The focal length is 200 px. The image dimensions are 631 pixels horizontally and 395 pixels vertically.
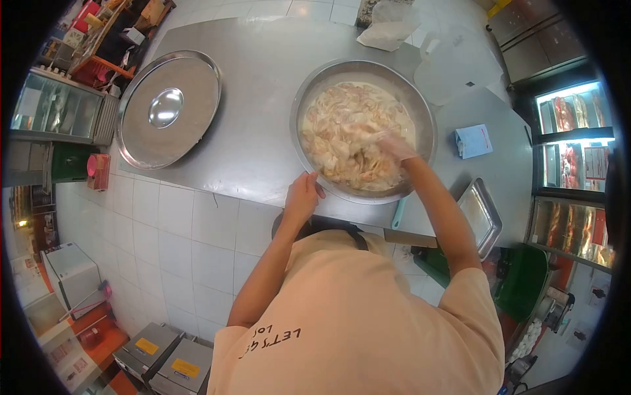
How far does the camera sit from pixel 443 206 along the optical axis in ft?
1.094

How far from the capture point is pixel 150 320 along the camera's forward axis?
1350 mm

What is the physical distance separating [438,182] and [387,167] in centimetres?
12.6

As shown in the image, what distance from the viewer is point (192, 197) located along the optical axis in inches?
53.44

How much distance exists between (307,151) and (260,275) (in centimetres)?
30.8

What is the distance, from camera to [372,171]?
0.447 meters

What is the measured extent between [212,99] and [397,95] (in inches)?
22.58

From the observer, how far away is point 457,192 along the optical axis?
0.575 m

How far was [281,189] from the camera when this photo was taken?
577mm

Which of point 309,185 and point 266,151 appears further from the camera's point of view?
point 266,151

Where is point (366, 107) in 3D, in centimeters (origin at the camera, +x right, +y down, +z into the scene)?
(15.1, -25.4, 50.7)

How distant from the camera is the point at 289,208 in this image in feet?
1.307

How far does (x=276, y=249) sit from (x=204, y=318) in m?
1.690

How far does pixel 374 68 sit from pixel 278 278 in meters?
0.555

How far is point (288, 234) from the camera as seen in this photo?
0.378m

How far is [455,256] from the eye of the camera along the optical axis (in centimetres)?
30.9

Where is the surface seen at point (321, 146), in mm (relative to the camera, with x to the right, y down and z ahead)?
(23, -126, 471)

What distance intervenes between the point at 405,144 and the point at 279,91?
40.0 cm

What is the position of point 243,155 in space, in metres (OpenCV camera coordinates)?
(-0.198, -0.125, 0.554)
